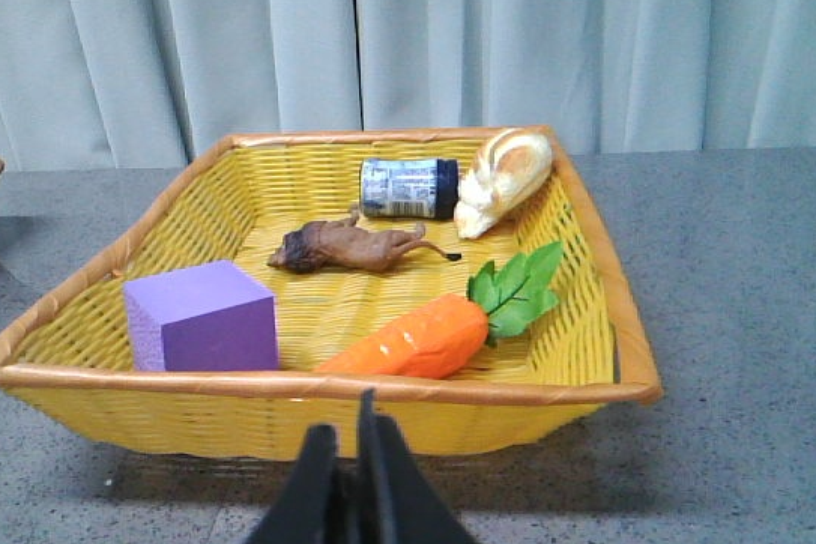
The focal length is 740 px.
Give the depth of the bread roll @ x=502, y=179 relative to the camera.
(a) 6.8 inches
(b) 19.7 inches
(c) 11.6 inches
b
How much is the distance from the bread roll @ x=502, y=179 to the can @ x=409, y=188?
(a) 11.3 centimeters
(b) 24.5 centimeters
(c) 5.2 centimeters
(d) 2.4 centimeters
a
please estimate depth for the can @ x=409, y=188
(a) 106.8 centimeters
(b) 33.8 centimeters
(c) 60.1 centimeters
c
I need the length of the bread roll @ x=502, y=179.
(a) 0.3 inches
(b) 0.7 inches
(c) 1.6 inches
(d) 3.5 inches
d
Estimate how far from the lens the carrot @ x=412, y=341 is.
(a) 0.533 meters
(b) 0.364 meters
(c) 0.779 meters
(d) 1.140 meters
b
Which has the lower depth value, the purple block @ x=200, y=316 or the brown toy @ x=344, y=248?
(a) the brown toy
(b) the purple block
b
